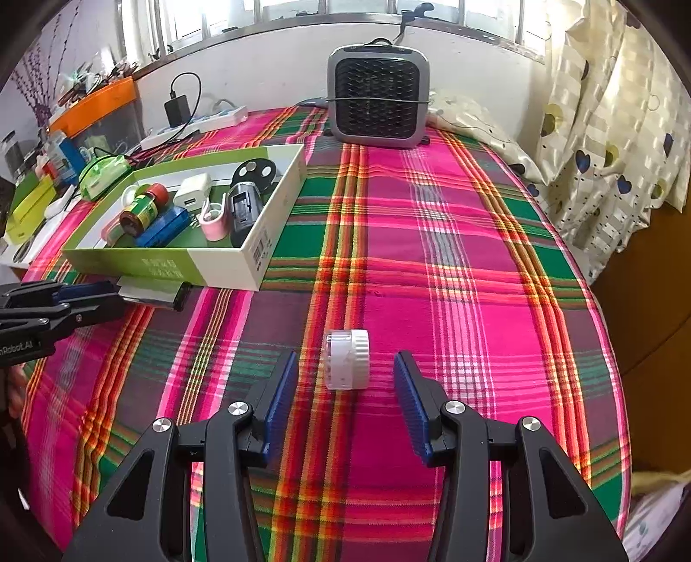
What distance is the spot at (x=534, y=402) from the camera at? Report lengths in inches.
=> approximately 4.2 inches
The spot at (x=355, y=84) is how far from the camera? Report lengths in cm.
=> approximately 23.1 centimeters
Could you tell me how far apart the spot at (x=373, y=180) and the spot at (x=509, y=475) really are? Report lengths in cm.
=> approximately 24.4 centimeters
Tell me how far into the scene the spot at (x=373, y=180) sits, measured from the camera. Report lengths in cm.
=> approximately 23.7 centimeters
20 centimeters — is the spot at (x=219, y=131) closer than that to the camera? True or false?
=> false
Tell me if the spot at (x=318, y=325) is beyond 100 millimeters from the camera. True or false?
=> true
